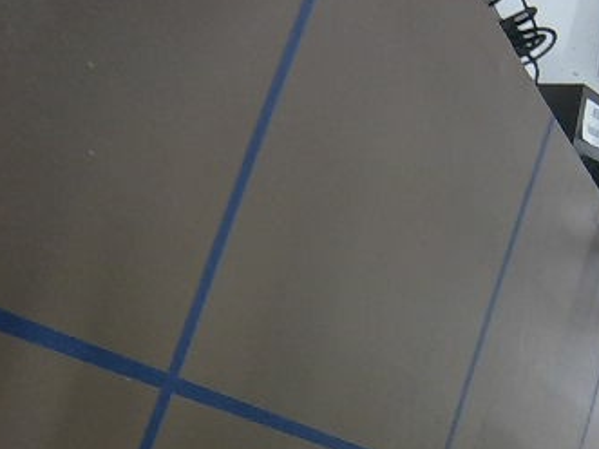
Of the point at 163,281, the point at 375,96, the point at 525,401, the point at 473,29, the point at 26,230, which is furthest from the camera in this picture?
the point at 525,401

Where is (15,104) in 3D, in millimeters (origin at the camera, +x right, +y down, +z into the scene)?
(-130, -55, 392)

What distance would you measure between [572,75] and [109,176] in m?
0.874

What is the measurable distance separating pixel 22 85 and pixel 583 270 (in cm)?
78.3

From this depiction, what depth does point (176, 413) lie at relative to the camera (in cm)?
49.6

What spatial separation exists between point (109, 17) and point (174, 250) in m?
0.130

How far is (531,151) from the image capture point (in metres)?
0.844

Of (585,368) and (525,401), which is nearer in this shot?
(525,401)

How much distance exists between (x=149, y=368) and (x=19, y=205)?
5.01 inches

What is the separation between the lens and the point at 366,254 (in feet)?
2.084

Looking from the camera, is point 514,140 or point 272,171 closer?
point 272,171

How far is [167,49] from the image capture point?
1.507 feet

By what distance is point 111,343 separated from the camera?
17.75 inches

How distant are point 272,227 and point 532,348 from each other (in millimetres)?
484

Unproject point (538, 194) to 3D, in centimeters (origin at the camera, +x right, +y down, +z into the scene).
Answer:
(24.6, -3.0, 87.2)

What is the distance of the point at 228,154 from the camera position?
50.6cm

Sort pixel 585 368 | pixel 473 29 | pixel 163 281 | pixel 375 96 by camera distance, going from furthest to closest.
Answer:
1. pixel 585 368
2. pixel 473 29
3. pixel 375 96
4. pixel 163 281

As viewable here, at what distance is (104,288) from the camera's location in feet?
1.456

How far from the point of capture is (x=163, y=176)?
468 mm

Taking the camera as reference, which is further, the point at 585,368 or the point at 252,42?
the point at 585,368

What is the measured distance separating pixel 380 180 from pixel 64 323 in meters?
0.291

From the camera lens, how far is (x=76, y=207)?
42.5cm

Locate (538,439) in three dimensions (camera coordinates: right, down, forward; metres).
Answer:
(0.281, 0.252, 0.969)
